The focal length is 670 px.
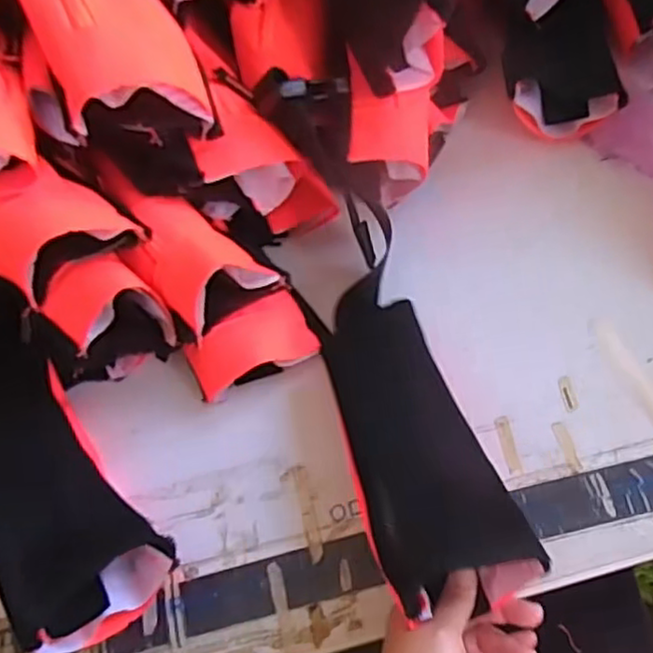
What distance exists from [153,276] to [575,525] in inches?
13.13

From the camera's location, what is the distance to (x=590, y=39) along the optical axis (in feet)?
1.848

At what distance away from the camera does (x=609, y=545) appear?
1.372ft

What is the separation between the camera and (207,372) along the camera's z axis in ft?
1.704

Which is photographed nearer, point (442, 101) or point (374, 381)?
point (374, 381)

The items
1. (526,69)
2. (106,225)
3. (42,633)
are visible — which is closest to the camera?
(42,633)

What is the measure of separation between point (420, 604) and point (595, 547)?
5.76 inches

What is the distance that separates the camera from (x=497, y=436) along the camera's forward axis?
47.0cm

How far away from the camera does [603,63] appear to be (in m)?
0.561

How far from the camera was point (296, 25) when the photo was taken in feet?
1.841

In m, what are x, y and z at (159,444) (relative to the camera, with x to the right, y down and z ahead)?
(-0.122, 0.095, 0.530)

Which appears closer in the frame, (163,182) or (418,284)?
(163,182)

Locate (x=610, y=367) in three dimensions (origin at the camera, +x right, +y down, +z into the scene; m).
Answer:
(0.219, 0.032, 0.479)

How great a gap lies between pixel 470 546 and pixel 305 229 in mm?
312

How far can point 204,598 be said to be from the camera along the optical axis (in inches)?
18.05

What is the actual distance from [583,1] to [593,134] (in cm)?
10.2

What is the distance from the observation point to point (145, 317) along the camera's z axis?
49.6 cm

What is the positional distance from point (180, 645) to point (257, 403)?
17.9 cm

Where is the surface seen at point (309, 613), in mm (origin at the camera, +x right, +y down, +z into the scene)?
(-10, 197, 439)

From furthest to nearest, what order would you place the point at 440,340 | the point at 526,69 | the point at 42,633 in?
the point at 526,69
the point at 440,340
the point at 42,633

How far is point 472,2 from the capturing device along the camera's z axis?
23.55 inches

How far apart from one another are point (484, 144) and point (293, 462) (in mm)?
309
